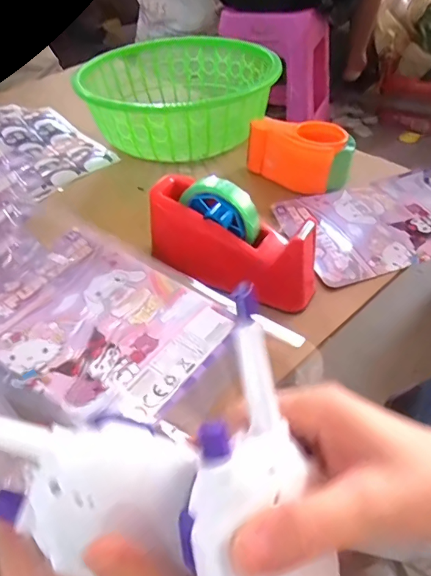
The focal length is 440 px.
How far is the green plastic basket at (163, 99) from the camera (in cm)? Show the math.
Edges: (71, 79), (278, 78)
True span ≈ 36.5 cm
Span in pixels = √((278 - 71)² + (79 - 78)²) = 207 px
Depth = focal length · true span / span in pixels = 440 · 36.5 / 207 = 77.6 cm
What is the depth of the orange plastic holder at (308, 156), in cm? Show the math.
Edges: (247, 155), (353, 155)
True span ≈ 16.1 cm
Span in pixels = 353 - 247 = 106 px
Depth = focal length · true span / span in pixels = 440 · 16.1 / 106 = 66.8 cm
